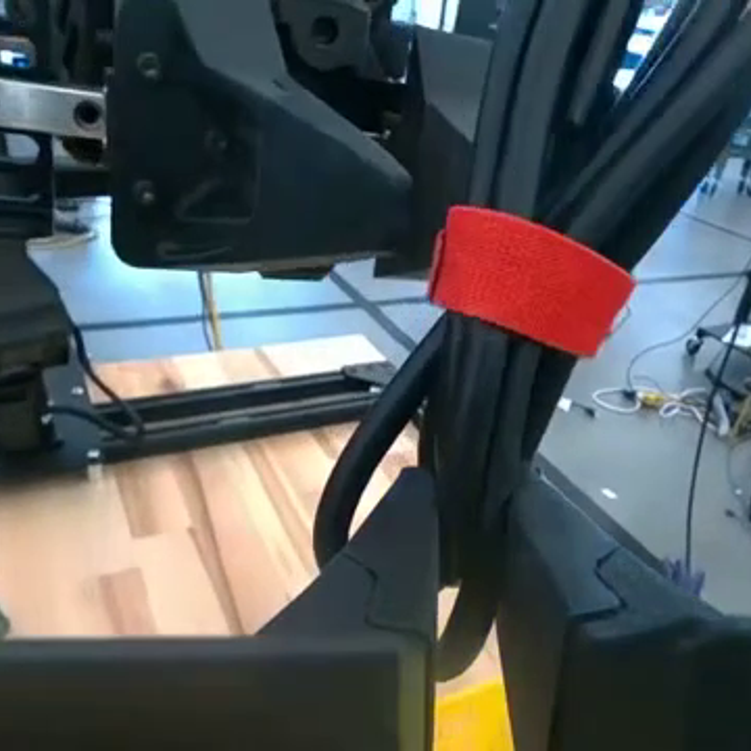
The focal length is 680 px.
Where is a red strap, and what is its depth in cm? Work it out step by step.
Pixel: (518, 278)
Edge pixels: (439, 247), (617, 312)
Size in pixels = √((617 − 439)² + (312 − 247)²) = 189 px
Physical size ≈ 2.6 cm
Depth = focal length × physical size / size in pixels = 680 × 2.6 / 189 = 9.4 cm
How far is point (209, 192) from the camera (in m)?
0.146
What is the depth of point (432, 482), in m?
0.097
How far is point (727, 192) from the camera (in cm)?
555.1
